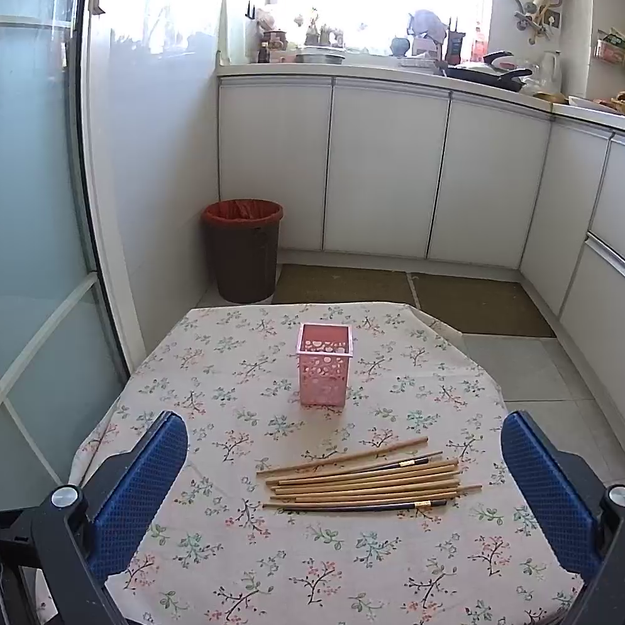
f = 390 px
> Does this frame include the white cabinets?
yes
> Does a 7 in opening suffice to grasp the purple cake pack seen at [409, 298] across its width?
This image doesn't seem to have a purple cake pack in it.
> What is the depth value of the chopsticks seen at [369, 480] in inches?
17.8 in
> Find the brown bin. Give the pixel, then the depth in inches.
[243, 250], 45.8 in
